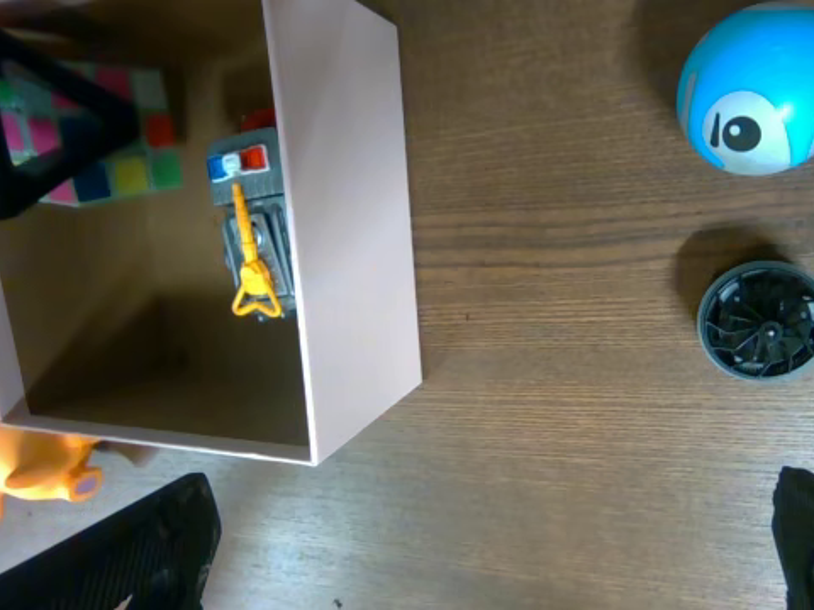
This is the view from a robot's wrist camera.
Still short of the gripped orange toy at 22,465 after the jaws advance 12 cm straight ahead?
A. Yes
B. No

A. Yes

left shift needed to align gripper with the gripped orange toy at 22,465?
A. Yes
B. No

A. Yes

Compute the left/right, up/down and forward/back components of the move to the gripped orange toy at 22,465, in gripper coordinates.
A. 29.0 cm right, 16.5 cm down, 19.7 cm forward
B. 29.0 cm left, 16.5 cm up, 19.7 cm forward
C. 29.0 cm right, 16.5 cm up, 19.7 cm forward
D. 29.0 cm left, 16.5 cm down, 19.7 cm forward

D. 29.0 cm left, 16.5 cm down, 19.7 cm forward

